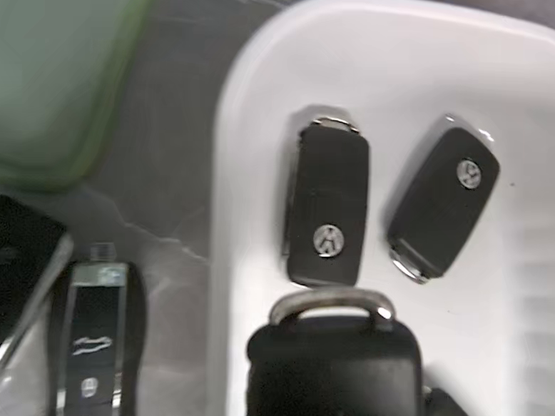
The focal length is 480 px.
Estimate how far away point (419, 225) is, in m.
0.207
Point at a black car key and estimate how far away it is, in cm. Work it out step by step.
Pixel: (447, 194)
Edge pixels: (402, 271), (480, 141)
Size in pixels = sqrt((480 - 402)**2 + (271 - 141)**2) = 152 px
Real size ~ 6.7 cm
Distance from the camera = focal length * real size / size in pixels = 480 * 6.7 / 152 = 21.2 cm
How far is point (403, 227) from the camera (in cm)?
20.6
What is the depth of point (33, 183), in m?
0.176
